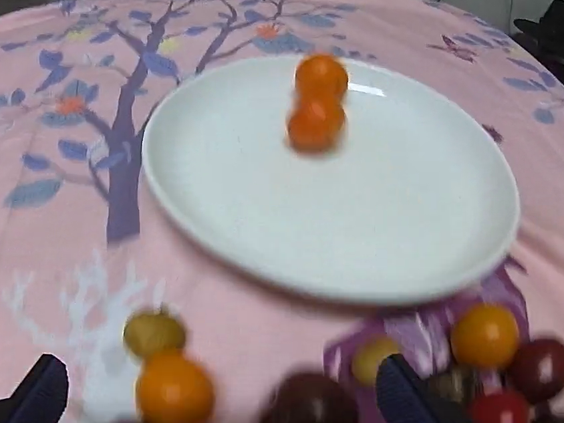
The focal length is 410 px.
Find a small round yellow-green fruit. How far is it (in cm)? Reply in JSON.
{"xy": [150, 333], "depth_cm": 18.3}
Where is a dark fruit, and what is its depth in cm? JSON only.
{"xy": [310, 420], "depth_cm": 14.4}
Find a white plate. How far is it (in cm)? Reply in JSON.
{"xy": [406, 215], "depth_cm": 24.9}
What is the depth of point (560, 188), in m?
0.27
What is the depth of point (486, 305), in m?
0.18
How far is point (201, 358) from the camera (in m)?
0.20
